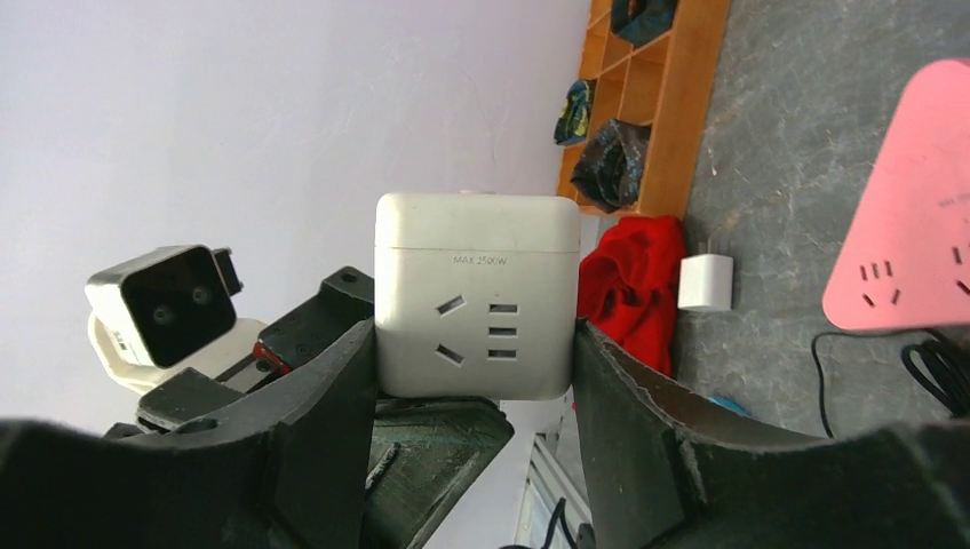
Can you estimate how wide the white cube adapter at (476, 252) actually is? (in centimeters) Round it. Roughly 5 cm
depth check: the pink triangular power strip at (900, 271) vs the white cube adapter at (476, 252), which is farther The pink triangular power strip
